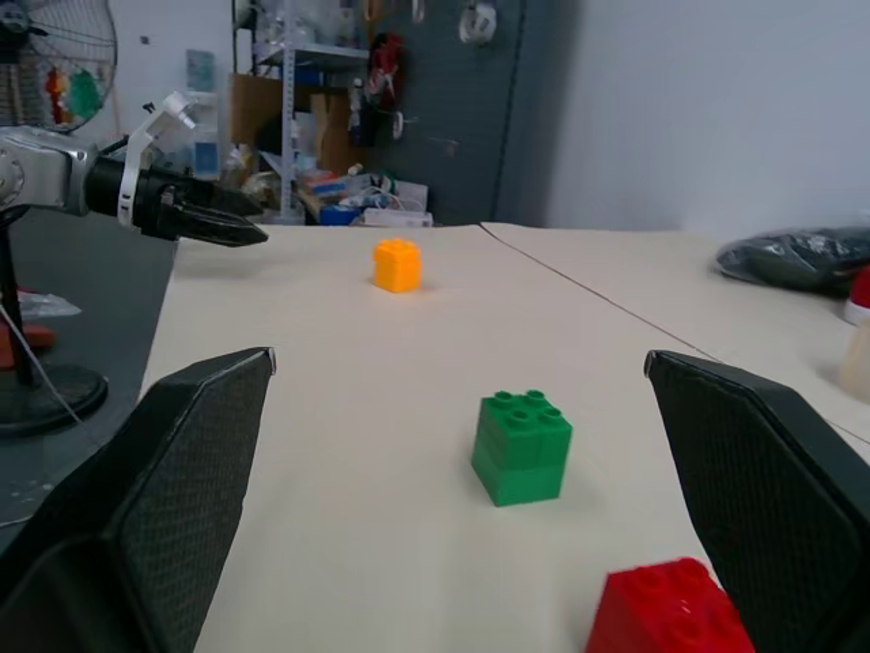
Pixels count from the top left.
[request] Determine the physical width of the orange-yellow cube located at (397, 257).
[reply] approximately 4.1 centimetres
